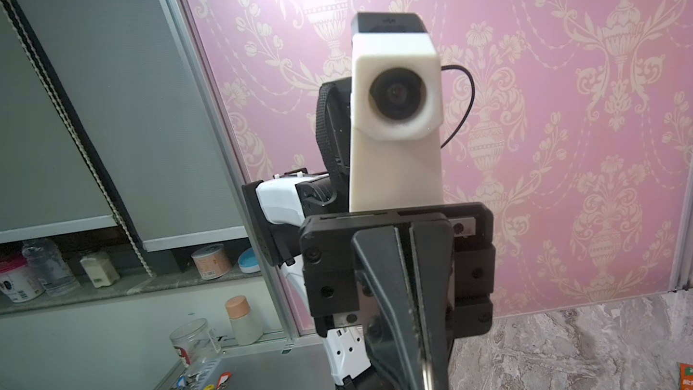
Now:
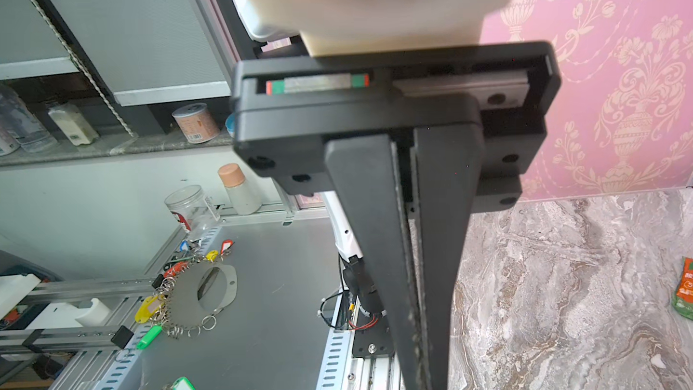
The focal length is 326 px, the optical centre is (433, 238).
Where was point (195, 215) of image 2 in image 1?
[196, 348]
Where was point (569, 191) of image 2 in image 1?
[558, 302]
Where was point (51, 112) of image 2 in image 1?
[82, 260]
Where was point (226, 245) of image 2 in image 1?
[223, 378]
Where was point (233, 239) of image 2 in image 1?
[231, 371]
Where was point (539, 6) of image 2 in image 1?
[505, 155]
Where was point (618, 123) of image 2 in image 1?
[590, 239]
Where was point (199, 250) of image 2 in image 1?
[195, 385]
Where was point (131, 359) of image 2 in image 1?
out of view
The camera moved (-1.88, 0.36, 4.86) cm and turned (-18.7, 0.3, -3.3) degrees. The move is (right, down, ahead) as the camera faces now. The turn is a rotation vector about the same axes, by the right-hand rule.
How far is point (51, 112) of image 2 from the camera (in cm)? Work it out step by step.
In image 1: (82, 260)
Lens distortion: small, but non-square pixels can throw off triangulation
Depth by eye ≈ 79.7 cm
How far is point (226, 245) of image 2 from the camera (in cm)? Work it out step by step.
In image 1: (223, 378)
Lens distortion: small, but non-square pixels can throw off triangulation
Depth by eye ≈ 75.7 cm
